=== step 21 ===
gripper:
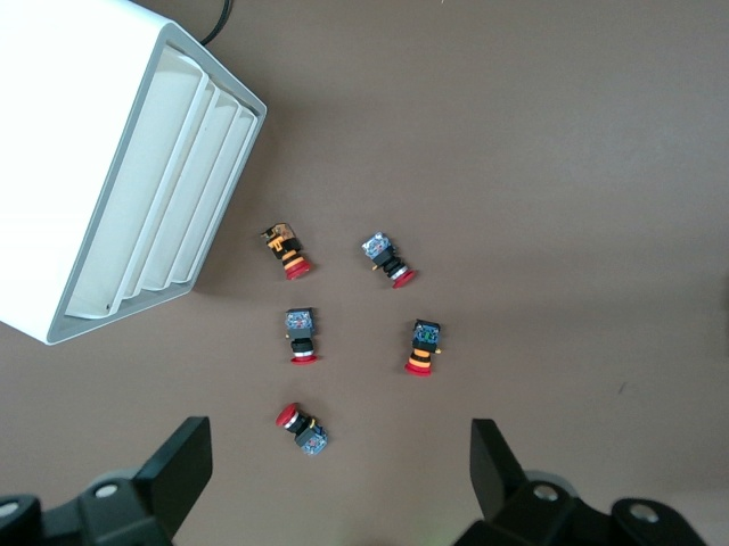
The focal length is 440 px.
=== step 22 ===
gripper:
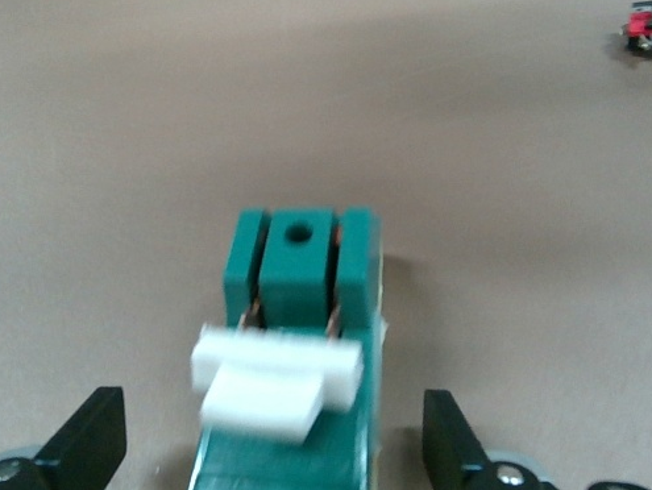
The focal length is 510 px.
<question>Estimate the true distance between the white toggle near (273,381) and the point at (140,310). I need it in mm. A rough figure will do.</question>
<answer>Straight line: 102 millimetres.</answer>
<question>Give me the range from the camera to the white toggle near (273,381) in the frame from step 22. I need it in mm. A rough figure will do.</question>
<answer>119 millimetres, roughly.</answer>
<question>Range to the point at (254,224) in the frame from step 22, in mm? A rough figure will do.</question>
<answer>158 millimetres, roughly.</answer>
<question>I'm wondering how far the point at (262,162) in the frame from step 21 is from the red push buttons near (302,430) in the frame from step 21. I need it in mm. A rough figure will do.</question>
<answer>~395 millimetres</answer>
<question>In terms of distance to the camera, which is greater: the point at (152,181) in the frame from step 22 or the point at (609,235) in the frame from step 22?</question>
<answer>The point at (152,181) in the frame from step 22 is the more distant one.</answer>
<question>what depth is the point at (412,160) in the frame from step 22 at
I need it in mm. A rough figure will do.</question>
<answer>I'd estimate 238 millimetres.</answer>
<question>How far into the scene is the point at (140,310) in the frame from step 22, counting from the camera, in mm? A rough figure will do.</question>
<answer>The camera is 200 millimetres from the point at (140,310) in the frame from step 22.</answer>
